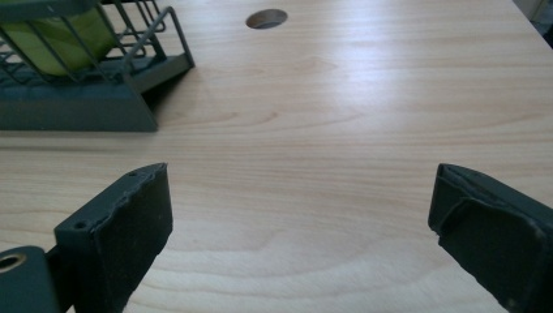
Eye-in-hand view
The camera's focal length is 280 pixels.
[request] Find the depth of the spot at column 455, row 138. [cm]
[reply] About 18.5 centimetres
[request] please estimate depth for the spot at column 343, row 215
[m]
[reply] About 0.163 metres
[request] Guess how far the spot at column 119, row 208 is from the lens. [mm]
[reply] About 65 millimetres
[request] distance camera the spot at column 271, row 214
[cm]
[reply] About 17.1 centimetres
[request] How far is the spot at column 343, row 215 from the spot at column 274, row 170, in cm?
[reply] About 5.5 centimetres
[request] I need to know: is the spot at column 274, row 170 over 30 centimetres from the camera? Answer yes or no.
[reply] No
